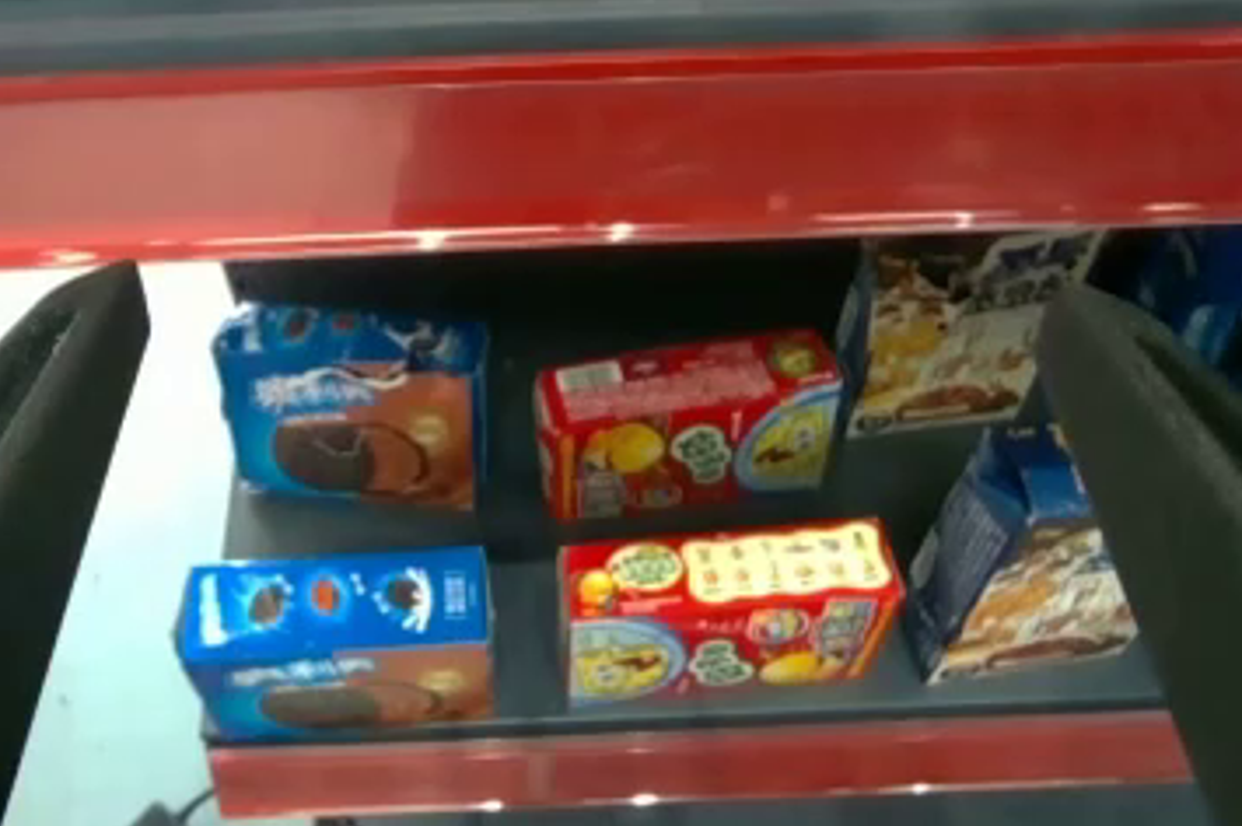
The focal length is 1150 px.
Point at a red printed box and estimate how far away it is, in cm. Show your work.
Position in the image: (690, 428)
Edge pixels: (538, 446), (833, 406)
Span in pixels = sqrt((833 - 538)**2 + (446 - 406)**2) = 298 px
True span ~ 15.2 cm
Depth = focal length * true span / span in pixels = 1150 * 15.2 / 298 = 58.7 cm
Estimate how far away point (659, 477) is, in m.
0.606
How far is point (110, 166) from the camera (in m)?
0.245
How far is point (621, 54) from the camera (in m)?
0.238
